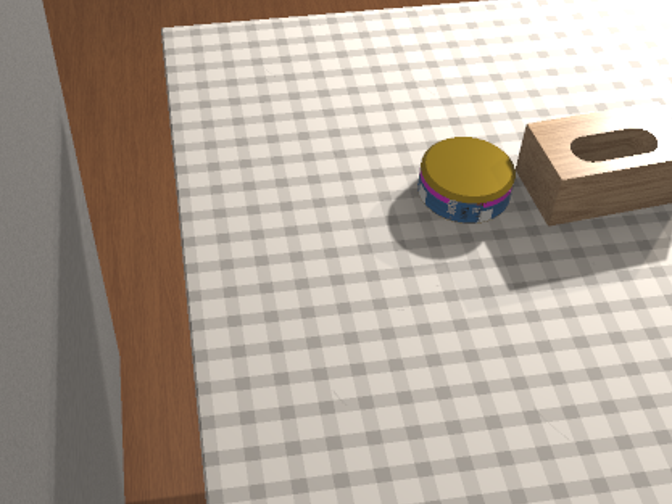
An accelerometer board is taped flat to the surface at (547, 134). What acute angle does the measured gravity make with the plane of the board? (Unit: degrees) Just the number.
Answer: 90
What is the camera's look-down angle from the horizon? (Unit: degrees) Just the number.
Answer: 49
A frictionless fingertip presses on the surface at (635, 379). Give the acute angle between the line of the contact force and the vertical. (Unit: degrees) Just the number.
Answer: 0
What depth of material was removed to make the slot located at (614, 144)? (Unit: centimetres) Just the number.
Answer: 3
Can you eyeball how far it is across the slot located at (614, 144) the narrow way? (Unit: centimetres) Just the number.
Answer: 3
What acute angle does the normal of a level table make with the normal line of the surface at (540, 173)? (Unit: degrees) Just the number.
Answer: 90
